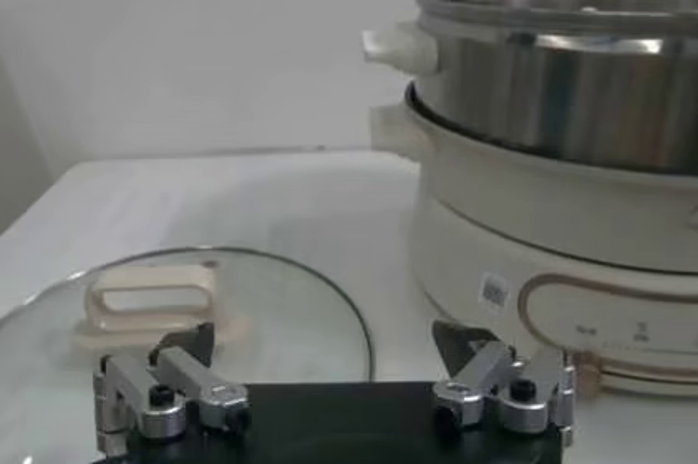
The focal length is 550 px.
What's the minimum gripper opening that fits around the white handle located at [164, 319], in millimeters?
42

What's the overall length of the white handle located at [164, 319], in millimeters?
85

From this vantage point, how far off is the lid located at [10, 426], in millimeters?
327

